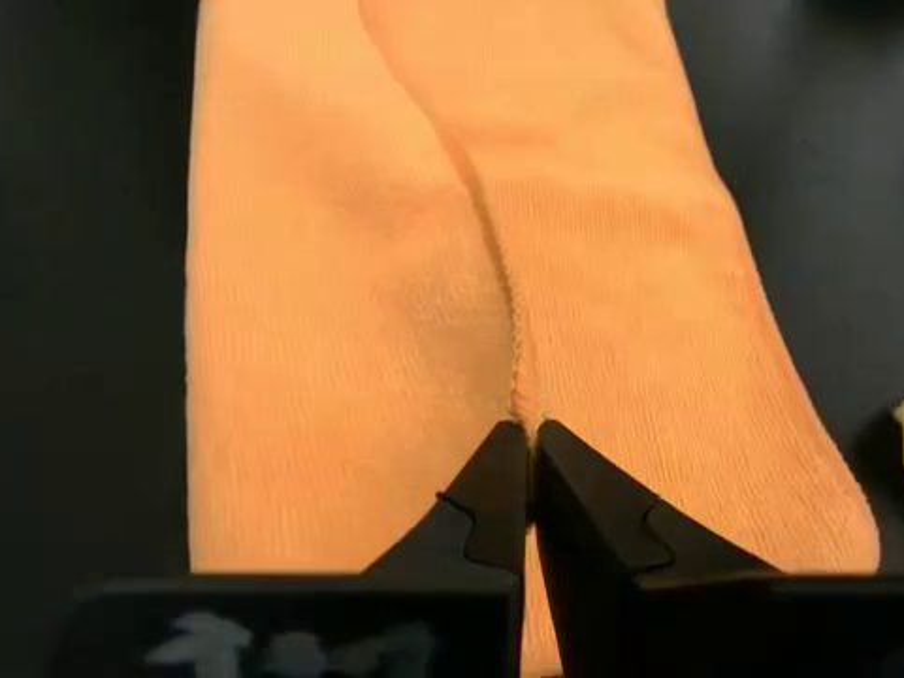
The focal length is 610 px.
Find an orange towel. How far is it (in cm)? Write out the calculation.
Location: (468, 242)
Edges: (191, 285), (758, 285)
Size in the image = 758 - 191 = 567 px
Actual size ≈ 20.3 cm
Distance = focal length × actual size / size in the image = 610 × 20.3 / 567 = 21.8 cm
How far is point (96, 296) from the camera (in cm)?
18.6
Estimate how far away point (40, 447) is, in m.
0.161
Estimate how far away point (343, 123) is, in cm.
22.7
